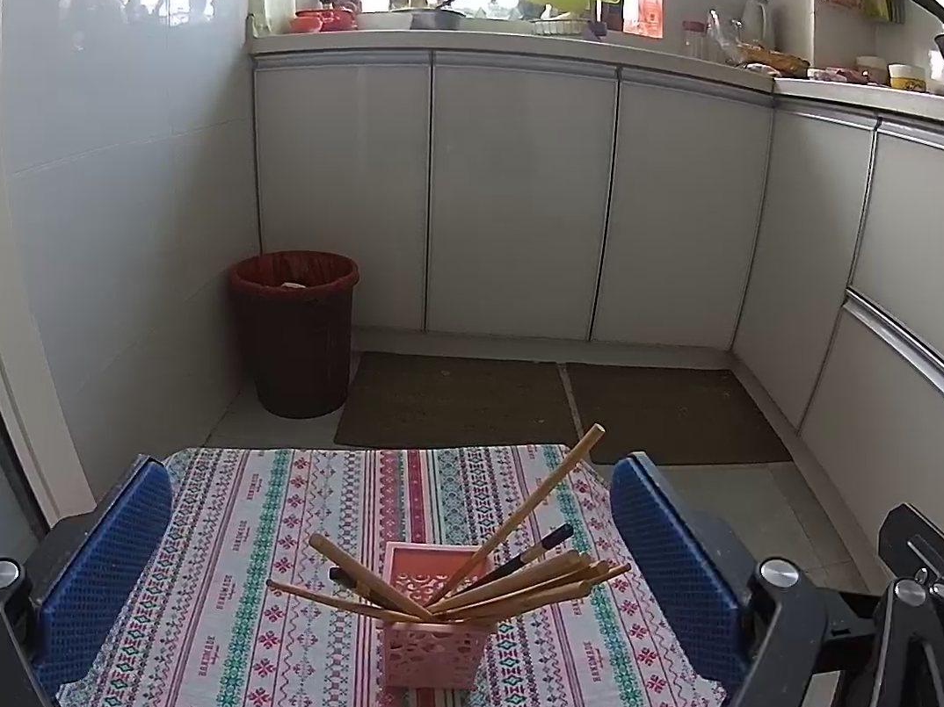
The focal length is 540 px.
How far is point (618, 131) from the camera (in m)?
1.041
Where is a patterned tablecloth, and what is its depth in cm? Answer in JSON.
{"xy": [253, 703], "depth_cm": 31.8}
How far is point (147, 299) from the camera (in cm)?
78.4
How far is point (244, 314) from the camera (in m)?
1.048
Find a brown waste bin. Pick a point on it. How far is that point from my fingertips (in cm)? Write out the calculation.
Where the fingertips would meet: at (395, 453), depth ≈ 13.1 cm
Brown waste bin: at (298, 335), depth ≈ 102.8 cm
Forward = object depth − fingertip depth = 102.8 − 13.1 = 89.7 cm
Right of the fingertips ≈ -18.6 cm
Down from the fingertips ≈ 0.9 cm
Distance = √(forward² + right² + down²) = √(89.7² + (-18.6)² + 0.9²) = 91.6 cm
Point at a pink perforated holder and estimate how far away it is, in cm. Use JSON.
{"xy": [436, 636], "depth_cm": 30.2}
